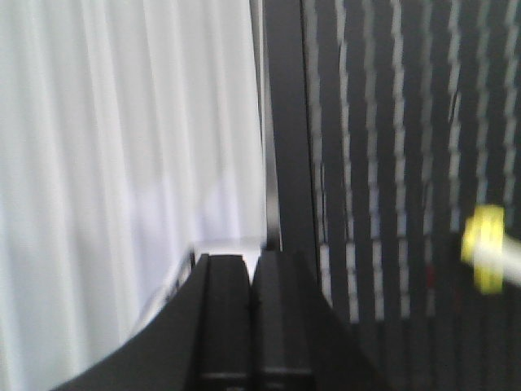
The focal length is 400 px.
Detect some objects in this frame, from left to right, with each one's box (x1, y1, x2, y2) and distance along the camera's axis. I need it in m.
- white curtain: [0, 0, 265, 391], 0.965 m
- yellow and white object: [462, 205, 521, 294], 0.227 m

